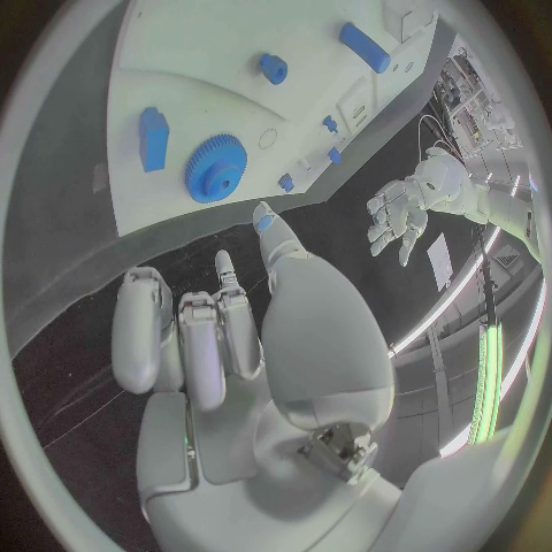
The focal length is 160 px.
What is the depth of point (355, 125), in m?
0.200
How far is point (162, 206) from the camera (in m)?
0.117
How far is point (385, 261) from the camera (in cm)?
90.1
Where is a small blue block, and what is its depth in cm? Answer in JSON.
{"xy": [154, 129], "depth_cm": 4.6}
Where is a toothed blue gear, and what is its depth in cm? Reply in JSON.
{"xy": [215, 169], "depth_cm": 10.5}
